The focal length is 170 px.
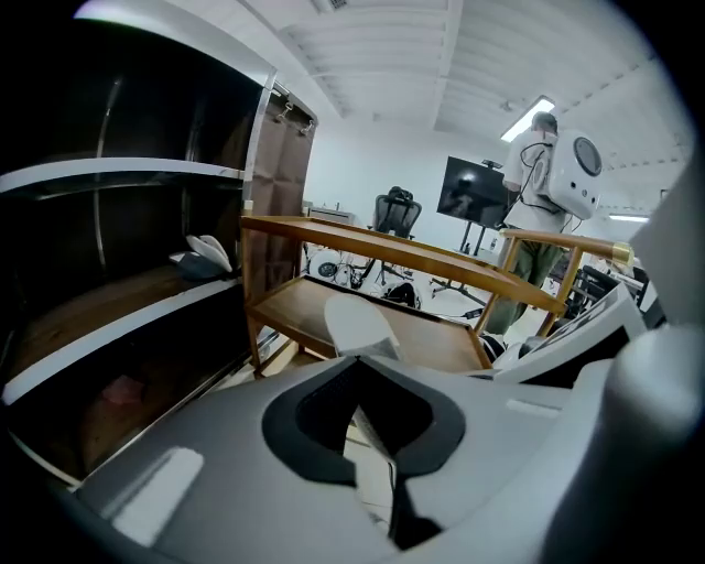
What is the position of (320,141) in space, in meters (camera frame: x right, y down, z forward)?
(-0.717, -2.907, 2.895)

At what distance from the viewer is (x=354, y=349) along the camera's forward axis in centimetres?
20.6

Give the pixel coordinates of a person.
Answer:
(532,219)

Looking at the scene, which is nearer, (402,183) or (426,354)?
(426,354)

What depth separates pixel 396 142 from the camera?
2.61 metres

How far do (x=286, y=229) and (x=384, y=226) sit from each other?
5.727ft

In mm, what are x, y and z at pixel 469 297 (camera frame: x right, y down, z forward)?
(1724, 287, 2179)

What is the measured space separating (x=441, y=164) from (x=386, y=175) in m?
1.06

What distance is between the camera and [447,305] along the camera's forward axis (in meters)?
1.88

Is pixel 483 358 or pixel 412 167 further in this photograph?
pixel 412 167

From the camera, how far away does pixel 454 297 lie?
2.12 metres

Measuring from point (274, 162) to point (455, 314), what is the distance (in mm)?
2057

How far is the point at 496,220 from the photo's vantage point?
1593mm

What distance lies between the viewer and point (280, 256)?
0.63 meters

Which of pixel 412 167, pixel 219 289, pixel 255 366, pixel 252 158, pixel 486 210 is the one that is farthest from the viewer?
pixel 412 167

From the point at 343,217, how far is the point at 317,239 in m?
2.87

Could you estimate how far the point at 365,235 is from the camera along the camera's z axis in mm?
480

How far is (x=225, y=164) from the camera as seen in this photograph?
35.1 cm
